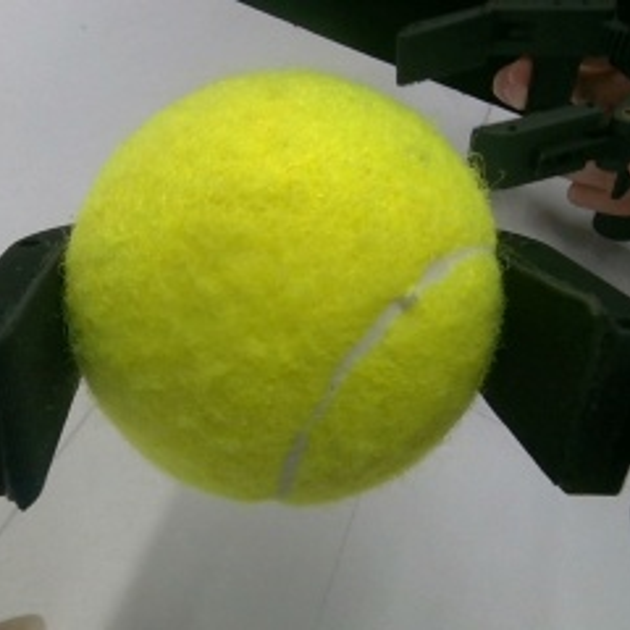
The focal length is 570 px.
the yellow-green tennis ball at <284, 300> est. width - 5 centimetres
